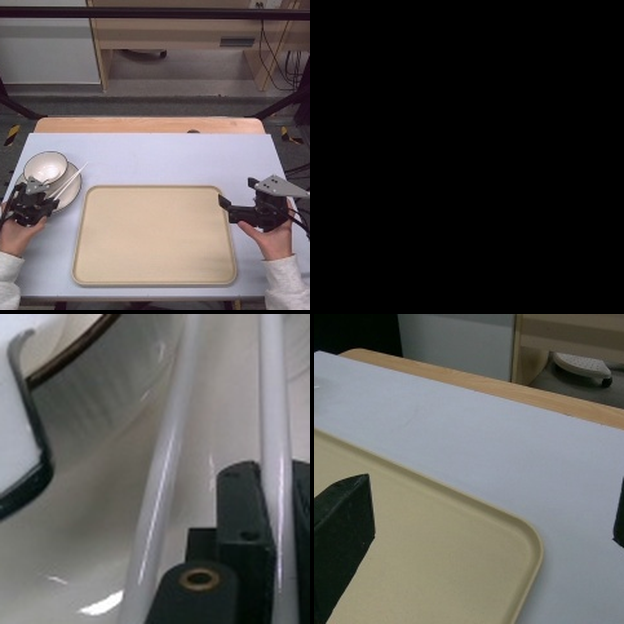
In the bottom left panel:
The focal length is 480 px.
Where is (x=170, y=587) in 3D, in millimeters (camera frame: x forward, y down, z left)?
(68, 17, -2)

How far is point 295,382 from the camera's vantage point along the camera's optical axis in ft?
0.475

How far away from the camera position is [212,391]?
15.5cm

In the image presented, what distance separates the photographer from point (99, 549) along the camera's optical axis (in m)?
0.142

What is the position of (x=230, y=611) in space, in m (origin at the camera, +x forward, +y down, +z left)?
(0.062, 0.019, -0.010)

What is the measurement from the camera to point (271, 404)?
0.100 metres

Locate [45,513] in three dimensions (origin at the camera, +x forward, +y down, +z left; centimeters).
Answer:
(14.9, 1.3, 3.2)

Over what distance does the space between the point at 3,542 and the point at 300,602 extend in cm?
9.8

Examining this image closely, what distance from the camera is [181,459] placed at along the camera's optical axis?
0.486 feet

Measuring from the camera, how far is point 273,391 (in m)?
0.102

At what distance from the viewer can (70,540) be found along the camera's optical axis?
0.474ft

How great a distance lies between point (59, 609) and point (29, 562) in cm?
1.7

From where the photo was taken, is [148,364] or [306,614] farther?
[148,364]

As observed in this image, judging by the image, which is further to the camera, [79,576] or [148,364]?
[79,576]

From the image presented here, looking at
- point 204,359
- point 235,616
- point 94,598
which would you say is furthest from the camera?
point 204,359

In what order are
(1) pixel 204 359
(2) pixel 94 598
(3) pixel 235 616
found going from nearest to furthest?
(3) pixel 235 616
(2) pixel 94 598
(1) pixel 204 359

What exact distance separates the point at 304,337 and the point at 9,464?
4.31 inches

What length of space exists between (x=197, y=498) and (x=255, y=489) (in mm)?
54

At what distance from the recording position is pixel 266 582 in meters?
0.074

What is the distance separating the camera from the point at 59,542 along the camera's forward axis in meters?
0.145

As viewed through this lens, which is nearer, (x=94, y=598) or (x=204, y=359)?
(x=94, y=598)

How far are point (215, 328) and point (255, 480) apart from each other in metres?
0.085

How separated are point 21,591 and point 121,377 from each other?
0.074 meters
